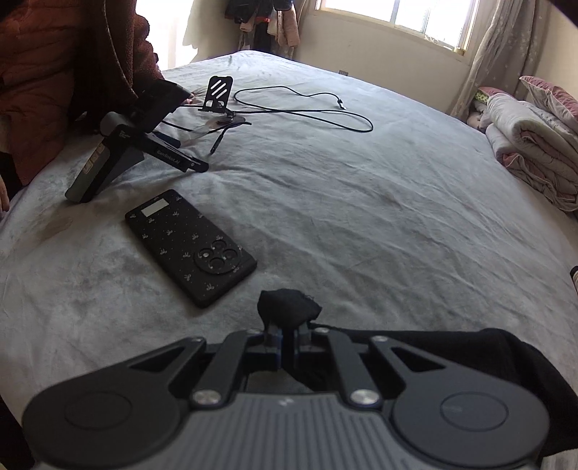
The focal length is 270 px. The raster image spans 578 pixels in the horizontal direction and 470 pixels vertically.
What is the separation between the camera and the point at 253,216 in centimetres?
31.0

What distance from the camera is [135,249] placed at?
25.3cm

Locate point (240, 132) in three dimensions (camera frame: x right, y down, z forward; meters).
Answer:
(-0.084, -0.227, 0.464)

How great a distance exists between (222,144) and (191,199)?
160mm

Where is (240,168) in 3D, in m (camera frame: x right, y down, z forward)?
(-0.065, -0.126, 0.379)

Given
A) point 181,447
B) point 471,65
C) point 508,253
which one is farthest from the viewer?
point 471,65

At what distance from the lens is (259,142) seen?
1.457ft

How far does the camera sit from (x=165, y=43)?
4.248 ft

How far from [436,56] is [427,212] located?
2.23 meters

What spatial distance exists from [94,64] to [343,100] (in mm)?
740

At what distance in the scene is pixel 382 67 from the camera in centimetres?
181.9

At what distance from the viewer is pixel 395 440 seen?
44 millimetres

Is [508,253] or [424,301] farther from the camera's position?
[508,253]

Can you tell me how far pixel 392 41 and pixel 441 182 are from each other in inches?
82.27

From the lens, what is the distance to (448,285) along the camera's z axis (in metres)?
0.29

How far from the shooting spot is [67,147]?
0.39 meters

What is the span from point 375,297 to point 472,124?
2.08 meters

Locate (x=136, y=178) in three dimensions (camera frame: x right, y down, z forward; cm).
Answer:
(-21.1, -10.8, 33.2)

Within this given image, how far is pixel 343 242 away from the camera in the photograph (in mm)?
305

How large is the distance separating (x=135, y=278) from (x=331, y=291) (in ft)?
0.62

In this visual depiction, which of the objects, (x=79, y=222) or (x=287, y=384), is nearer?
(x=287, y=384)

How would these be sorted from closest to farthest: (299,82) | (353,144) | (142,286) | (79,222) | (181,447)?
(181,447), (142,286), (79,222), (353,144), (299,82)

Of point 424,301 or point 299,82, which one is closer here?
point 424,301
